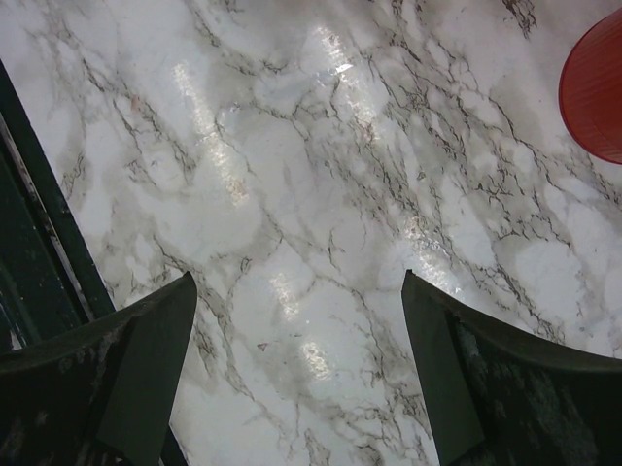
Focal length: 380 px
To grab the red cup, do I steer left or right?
Right.
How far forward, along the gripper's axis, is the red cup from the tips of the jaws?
13.9 cm.
